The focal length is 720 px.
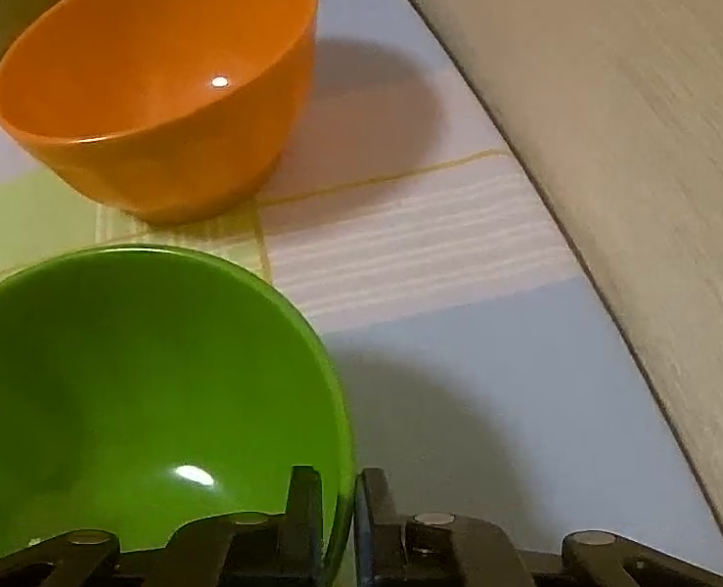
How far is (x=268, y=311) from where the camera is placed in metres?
0.16

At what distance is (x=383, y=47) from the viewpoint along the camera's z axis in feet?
1.28

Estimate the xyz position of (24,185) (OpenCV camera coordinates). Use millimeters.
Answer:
(-179, -59, 359)

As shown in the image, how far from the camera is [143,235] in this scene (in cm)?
32.2

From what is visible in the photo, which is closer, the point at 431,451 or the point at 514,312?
the point at 431,451

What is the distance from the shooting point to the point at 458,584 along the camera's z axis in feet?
0.27

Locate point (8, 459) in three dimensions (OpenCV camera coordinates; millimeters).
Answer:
(-102, 48, 190)

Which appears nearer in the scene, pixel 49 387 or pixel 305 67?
pixel 49 387

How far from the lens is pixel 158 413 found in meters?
0.20

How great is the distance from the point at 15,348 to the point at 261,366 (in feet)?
0.24

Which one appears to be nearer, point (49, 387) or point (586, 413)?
point (49, 387)

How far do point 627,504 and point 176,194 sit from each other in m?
0.21

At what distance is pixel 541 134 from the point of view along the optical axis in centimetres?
30.1

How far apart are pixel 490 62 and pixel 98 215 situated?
0.667ft

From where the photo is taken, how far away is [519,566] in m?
0.08

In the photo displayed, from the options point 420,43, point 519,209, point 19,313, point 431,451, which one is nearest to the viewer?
point 19,313

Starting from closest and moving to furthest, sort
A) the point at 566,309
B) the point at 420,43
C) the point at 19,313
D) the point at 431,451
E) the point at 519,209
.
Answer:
the point at 19,313 → the point at 431,451 → the point at 566,309 → the point at 519,209 → the point at 420,43

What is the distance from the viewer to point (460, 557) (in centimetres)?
8.6

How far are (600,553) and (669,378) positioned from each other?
6.71 inches

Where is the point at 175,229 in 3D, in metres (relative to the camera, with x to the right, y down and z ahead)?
(-0.083, -0.029, 0.321)

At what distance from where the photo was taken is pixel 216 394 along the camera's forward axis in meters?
0.19

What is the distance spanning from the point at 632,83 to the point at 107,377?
18.2cm

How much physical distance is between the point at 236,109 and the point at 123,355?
0.364 ft
